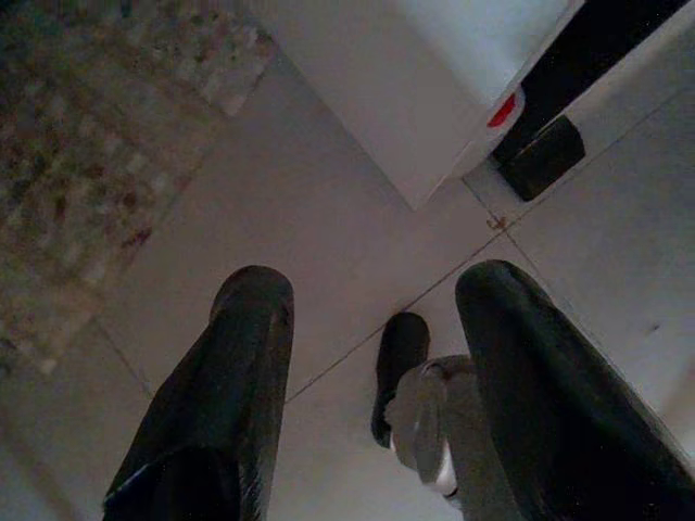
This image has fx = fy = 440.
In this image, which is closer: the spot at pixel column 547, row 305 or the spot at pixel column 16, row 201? spot at pixel column 547, row 305
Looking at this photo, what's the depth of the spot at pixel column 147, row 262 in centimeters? 67
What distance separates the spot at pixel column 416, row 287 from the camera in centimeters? 64
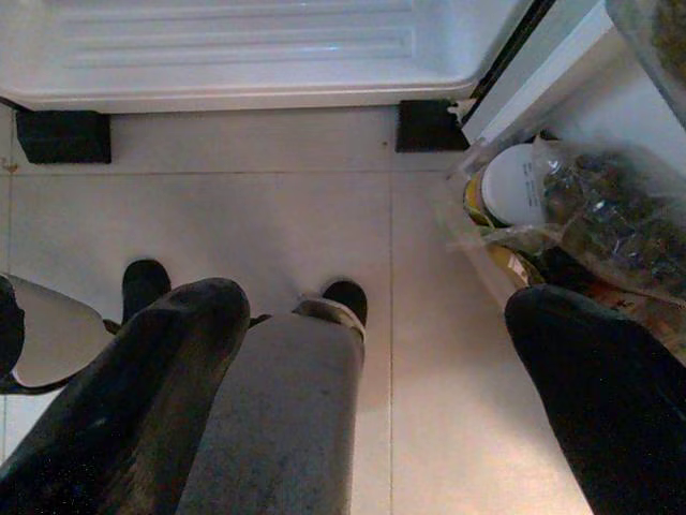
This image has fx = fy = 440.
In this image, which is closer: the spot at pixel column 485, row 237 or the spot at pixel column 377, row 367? spot at pixel column 485, row 237
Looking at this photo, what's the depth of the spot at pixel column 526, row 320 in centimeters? 9
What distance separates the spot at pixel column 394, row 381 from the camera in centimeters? 60
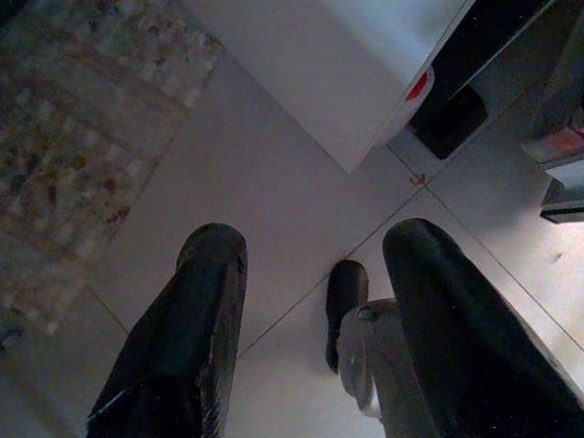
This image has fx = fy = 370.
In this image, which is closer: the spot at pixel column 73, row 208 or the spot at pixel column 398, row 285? spot at pixel column 398, row 285
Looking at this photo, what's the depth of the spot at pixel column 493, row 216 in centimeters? 62
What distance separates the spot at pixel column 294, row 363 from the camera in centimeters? 63
